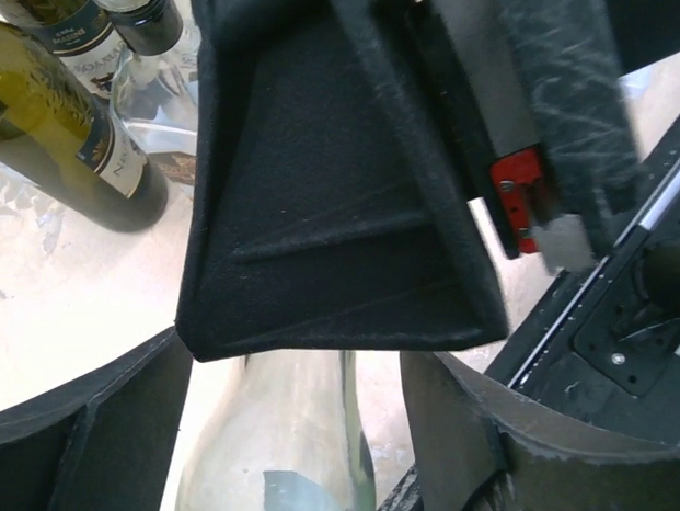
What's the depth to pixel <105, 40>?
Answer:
Looks like 335 millimetres.
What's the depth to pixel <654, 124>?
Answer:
Looks like 457 millimetres.
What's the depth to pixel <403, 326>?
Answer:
Looks like 84 millimetres.
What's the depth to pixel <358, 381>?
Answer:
Looks like 402 millimetres.
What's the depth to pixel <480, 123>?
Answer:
Looks like 81 millimetres.
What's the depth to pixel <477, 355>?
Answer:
Looks like 410 millimetres.
